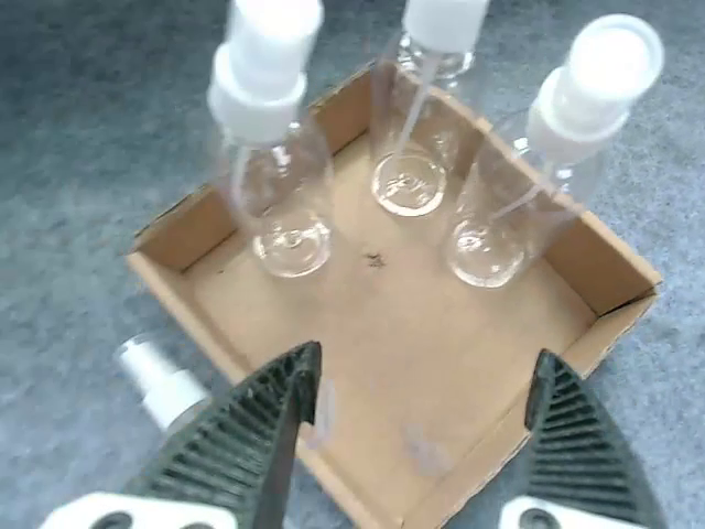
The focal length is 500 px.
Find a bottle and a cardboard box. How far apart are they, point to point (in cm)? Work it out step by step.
Bottle: at (537, 168), depth ≈ 15.0 cm
Cardboard box: at (430, 355), depth ≈ 22.8 cm
Difference in the image plane ≈ 7.4 cm
Depth difference = 22.8 - 15.0 = 7.8 cm
Straight-line distance = √(difference in the image plane² + depth difference²) = √(7.4² + 7.8²) = 10.8 cm
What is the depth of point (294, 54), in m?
0.111
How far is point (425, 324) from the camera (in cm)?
23.2
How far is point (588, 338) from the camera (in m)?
0.220
